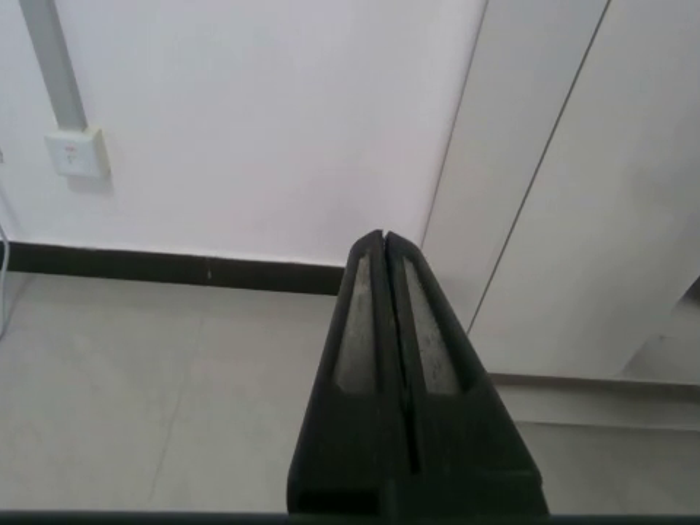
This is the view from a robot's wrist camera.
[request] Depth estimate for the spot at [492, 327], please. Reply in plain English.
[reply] Around 48.6cm.
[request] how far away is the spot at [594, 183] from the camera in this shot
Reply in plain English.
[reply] I'd estimate 37.9cm.
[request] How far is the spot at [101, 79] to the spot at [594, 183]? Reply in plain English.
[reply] About 51.5cm.
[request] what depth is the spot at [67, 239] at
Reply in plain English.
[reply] Close to 65.2cm.
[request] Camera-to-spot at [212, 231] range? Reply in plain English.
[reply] 65.3cm from the camera.
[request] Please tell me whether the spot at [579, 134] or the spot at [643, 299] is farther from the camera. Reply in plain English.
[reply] I'd go with the spot at [643, 299].
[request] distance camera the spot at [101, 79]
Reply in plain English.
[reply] The spot at [101, 79] sits about 52.7cm away.
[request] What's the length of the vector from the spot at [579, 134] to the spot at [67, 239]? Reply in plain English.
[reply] About 64.0cm.
